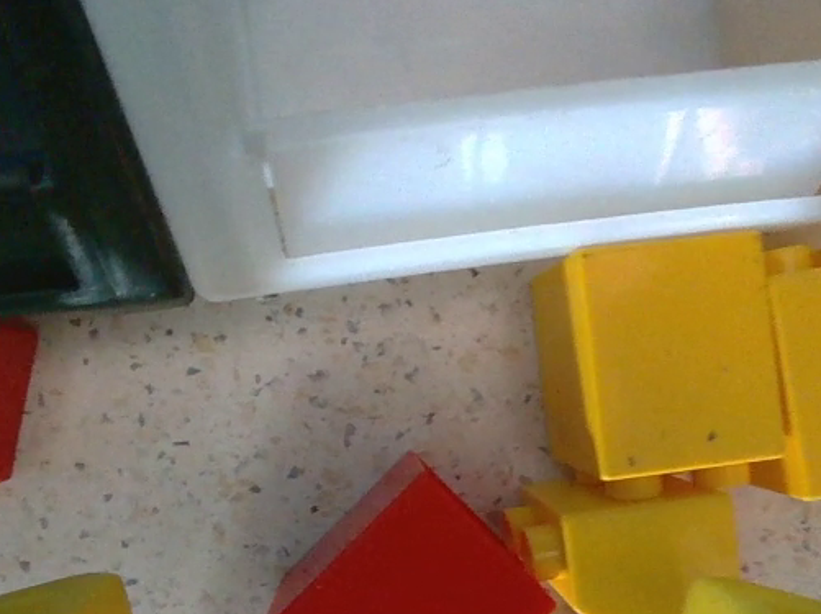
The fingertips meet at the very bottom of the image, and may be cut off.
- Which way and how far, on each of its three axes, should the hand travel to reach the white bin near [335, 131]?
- 1.1 centimeters left, 6.2 centimeters up, 3.1 centimeters forward
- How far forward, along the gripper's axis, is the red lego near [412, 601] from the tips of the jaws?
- 0.7 centimeters
